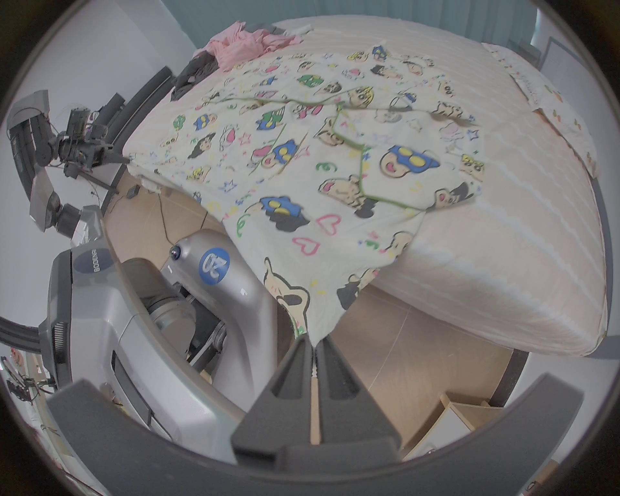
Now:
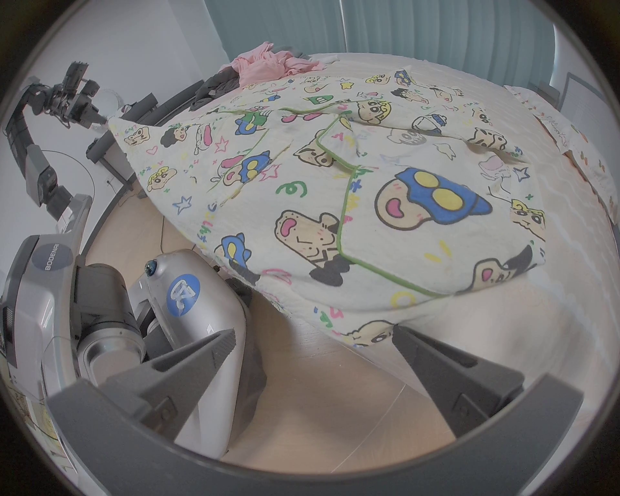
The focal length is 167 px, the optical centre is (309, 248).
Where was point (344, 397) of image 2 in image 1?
[367, 334]
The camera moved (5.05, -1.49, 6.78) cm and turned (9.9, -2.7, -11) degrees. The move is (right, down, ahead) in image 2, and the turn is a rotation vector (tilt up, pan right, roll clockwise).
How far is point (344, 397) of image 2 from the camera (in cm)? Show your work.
Same point in image 1: (367, 334)
Lens distortion: too large to triangulate
Estimated depth ≈ 35.8 cm
